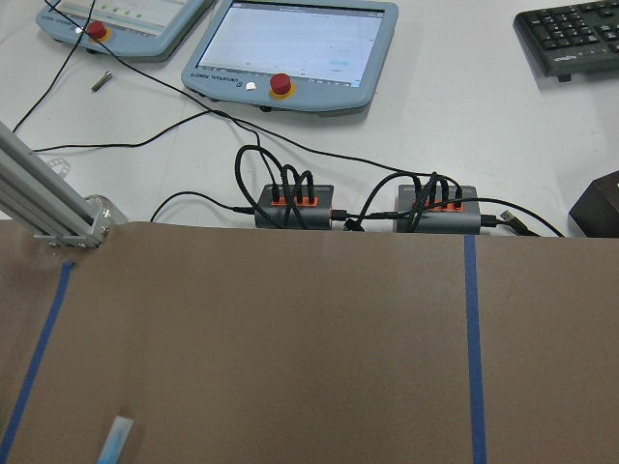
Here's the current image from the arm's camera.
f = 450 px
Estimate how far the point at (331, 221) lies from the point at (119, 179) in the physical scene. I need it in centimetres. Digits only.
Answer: 33
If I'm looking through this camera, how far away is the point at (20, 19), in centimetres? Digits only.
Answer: 87
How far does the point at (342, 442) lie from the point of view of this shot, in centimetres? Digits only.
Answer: 36
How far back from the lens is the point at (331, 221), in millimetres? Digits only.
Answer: 547
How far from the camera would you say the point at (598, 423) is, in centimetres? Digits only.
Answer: 34
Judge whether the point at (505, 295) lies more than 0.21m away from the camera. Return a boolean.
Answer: True
